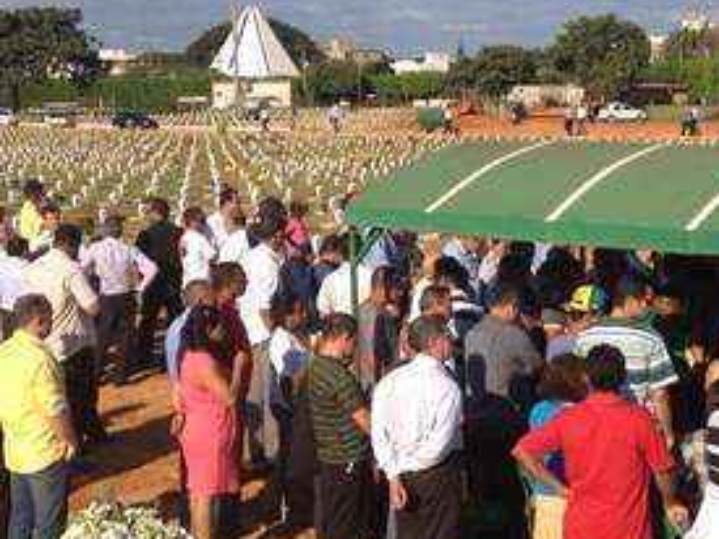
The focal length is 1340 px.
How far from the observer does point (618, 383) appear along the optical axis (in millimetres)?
5710

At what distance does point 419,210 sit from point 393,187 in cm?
46

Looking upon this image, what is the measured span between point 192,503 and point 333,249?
120 inches

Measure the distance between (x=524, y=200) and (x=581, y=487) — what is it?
3.44 m

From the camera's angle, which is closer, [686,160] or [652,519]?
[652,519]

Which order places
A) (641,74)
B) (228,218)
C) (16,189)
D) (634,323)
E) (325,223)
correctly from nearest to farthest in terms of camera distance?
(634,323) < (228,218) < (325,223) < (16,189) < (641,74)

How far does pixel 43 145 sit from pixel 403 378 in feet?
167

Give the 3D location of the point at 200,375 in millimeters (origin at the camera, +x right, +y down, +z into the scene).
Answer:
(-891, 594, 7496)

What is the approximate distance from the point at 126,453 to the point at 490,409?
4373 millimetres

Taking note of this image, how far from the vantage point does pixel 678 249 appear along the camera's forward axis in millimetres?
7790

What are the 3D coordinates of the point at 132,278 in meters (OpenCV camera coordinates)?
(-2.04, 0.08, 12.08)

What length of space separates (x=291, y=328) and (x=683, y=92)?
7266 centimetres

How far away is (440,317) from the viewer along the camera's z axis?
6.80 metres

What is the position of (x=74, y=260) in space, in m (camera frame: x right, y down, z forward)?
(-2.09, -0.07, 9.87)

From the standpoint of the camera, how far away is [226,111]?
259 ft

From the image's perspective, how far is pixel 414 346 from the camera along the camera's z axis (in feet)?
21.3

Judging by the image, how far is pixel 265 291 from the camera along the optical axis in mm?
9604

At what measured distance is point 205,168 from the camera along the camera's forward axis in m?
42.2

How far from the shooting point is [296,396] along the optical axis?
7.71 metres

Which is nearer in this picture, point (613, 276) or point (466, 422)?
point (466, 422)

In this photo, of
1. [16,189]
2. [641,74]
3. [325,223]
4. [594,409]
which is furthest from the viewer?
[641,74]

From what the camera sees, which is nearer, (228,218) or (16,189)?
(228,218)

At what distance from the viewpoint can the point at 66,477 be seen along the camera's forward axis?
24.3ft
